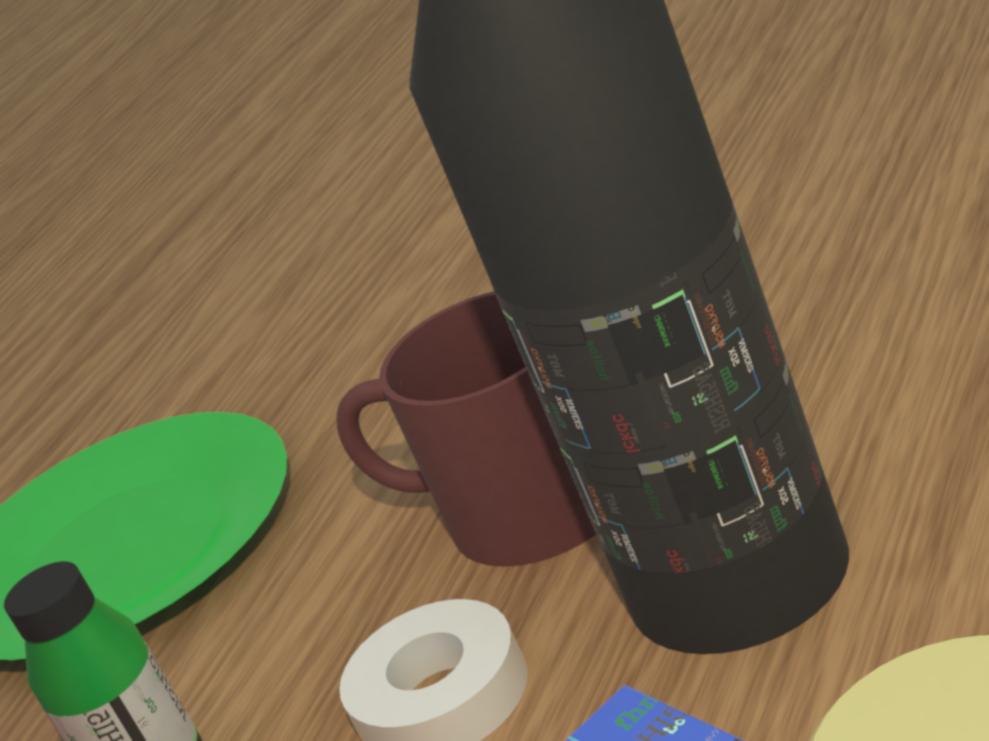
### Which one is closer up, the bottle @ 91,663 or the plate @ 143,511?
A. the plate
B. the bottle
B

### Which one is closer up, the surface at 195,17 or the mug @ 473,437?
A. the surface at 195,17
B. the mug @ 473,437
B

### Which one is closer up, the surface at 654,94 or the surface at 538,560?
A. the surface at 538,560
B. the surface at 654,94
B

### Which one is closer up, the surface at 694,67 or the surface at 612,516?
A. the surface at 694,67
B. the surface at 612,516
B

